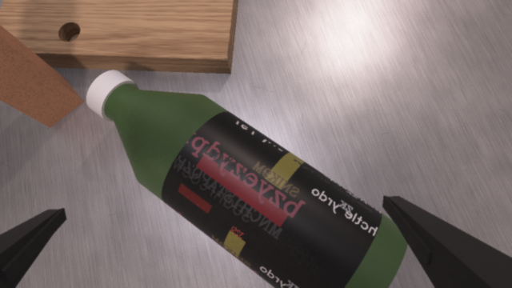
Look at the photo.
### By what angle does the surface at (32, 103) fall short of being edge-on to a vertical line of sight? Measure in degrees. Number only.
0

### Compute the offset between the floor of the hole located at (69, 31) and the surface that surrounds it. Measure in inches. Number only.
0.6

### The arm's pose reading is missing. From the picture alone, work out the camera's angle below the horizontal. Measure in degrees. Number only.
73

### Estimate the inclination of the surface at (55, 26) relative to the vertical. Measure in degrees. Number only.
89

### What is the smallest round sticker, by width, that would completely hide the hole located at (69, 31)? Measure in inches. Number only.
0.6

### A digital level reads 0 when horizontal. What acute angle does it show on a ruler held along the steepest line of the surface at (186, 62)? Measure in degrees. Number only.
89

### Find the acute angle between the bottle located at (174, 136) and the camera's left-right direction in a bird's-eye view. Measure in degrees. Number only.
36

